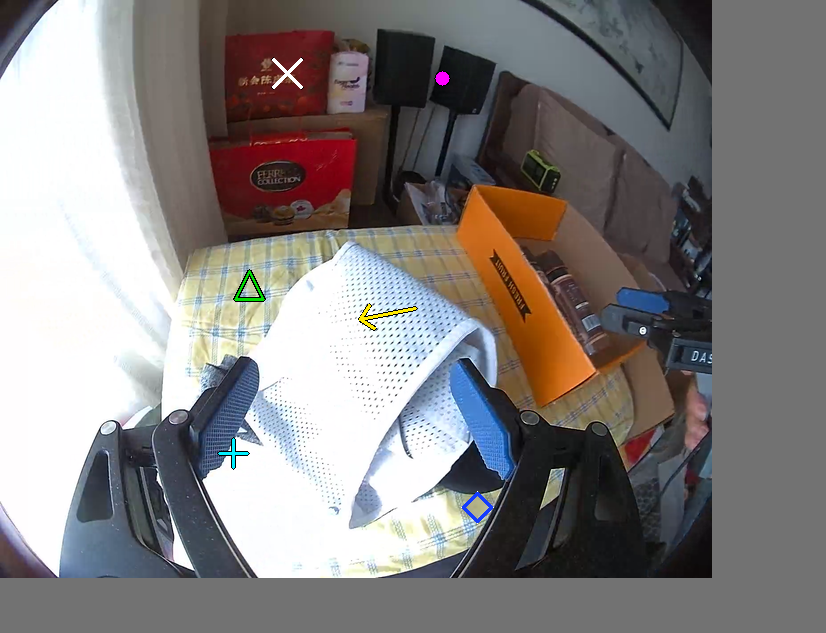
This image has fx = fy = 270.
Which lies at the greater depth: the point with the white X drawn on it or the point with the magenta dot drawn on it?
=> the point with the magenta dot drawn on it
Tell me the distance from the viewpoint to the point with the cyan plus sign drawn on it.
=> 18.9 centimeters
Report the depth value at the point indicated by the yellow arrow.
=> 16.8 centimeters
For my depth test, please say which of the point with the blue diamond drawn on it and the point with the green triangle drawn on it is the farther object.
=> the point with the green triangle drawn on it
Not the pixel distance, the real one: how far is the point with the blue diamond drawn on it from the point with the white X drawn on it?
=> 72.3 centimeters
